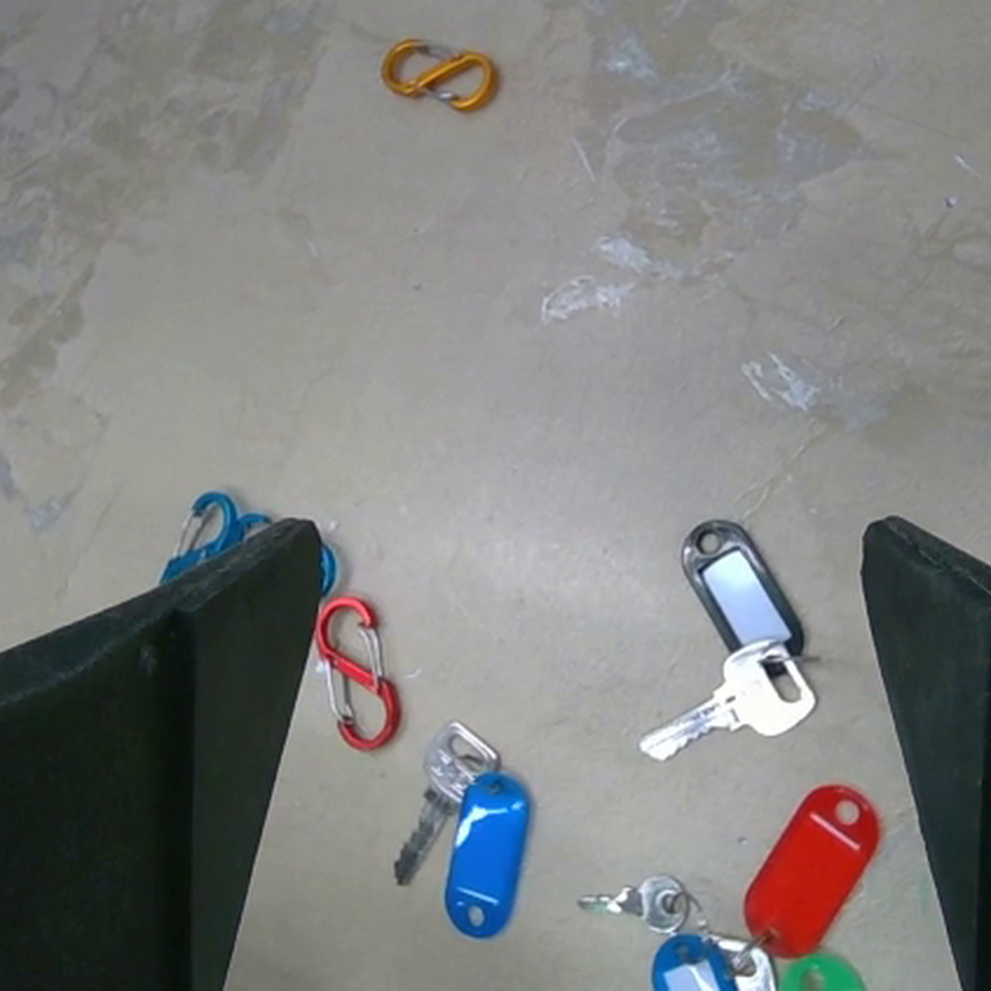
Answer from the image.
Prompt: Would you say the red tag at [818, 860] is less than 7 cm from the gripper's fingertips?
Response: no

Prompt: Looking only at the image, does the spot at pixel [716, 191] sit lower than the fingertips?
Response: No.

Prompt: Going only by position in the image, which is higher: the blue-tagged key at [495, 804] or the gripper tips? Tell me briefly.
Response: The gripper tips are higher in the image.

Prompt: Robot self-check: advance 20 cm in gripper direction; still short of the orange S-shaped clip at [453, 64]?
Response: yes

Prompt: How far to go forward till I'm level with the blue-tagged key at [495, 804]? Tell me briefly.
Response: 0.7 cm forward.

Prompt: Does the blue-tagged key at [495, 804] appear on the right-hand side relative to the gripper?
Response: no

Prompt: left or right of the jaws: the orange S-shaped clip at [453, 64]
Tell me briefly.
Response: My answer: left.

